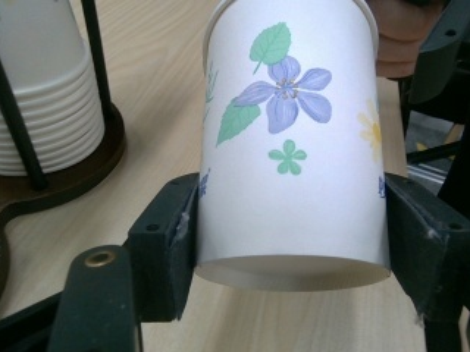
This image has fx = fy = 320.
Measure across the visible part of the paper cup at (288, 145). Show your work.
Actual span ≈ 4.5 cm
Endpoints: (203, 145), (379, 145)
Span in pixels = 379 − 203 = 176 px
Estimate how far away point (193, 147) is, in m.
0.225
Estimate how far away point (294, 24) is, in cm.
8.1
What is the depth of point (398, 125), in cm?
30.2
